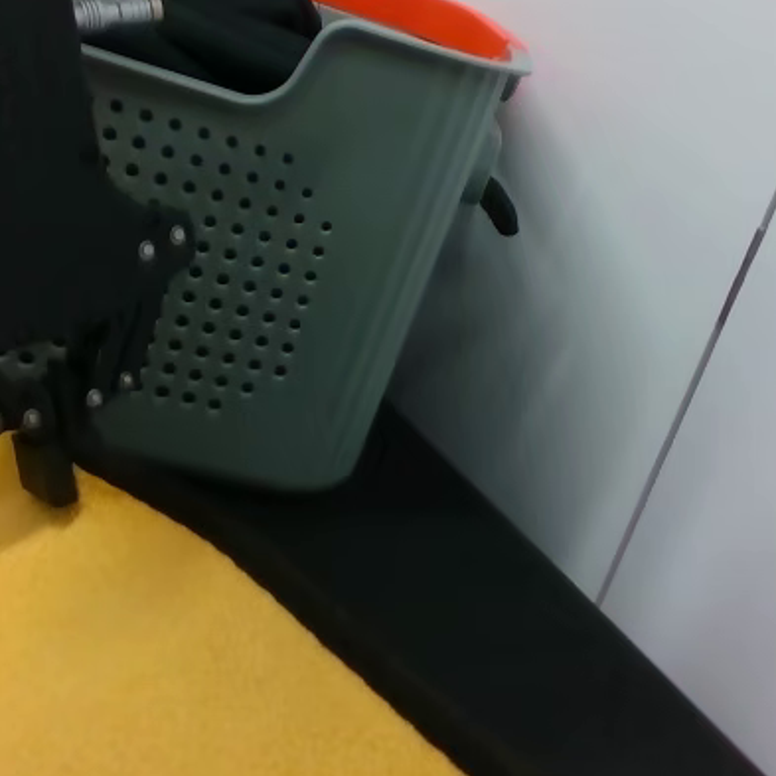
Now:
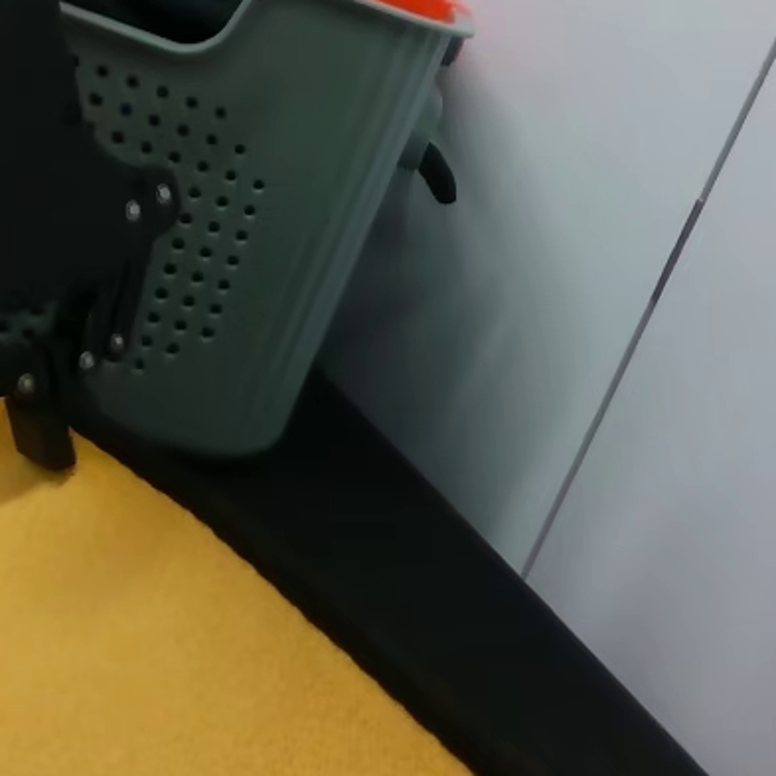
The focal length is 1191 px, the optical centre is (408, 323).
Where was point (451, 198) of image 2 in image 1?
[513, 230]
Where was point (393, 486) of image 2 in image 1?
[464, 516]
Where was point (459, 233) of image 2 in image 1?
[521, 263]
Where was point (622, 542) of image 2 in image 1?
[695, 567]
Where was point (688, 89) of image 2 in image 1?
[746, 116]
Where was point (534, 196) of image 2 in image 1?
[595, 225]
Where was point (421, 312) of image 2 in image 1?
[486, 342]
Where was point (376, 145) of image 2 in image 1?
[438, 184]
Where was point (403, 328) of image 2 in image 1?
[469, 358]
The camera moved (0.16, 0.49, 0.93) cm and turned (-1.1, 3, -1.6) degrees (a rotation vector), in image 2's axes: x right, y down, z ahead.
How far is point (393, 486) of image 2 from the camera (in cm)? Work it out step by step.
In image 1: (464, 516)
Lens distortion: small
With the camera's turn undone = (464, 516) rotated by (1.1, -3, 1.6) degrees = (396, 493)
Shift in y = 493 - 486 = 7 px, too small to triangulate
Estimated depth ~ 54.3 cm
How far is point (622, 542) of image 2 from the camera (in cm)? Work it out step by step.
In image 1: (695, 567)
Lens distortion: small
With the camera's turn undone = (695, 567) rotated by (1.1, -3, 1.6) degrees = (622, 548)
Shift in y = 548 - 542 = 6 px, too small to triangulate
Estimated depth ~ 52.4 cm
